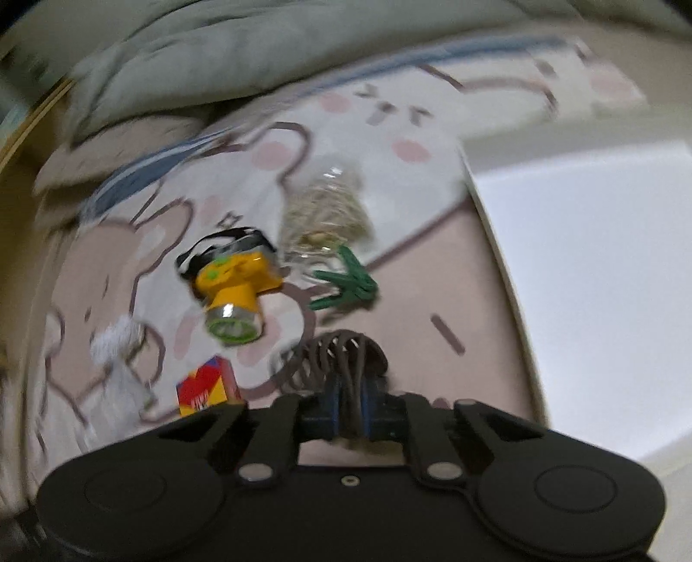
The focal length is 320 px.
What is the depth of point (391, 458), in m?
0.19
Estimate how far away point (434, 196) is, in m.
0.27
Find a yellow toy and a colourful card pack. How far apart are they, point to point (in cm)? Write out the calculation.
Yellow toy: at (232, 282), depth ≈ 25.6 cm
Colourful card pack: at (210, 385), depth ≈ 24.3 cm
Offset across the image ≈ 8.8 cm
Depth offset = 25.6 - 24.3 = 1.3 cm
Straight-line distance = √(offset across the image² + depth offset²) = √(8.8² + 1.3²) = 8.9 cm
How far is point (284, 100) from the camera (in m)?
0.47
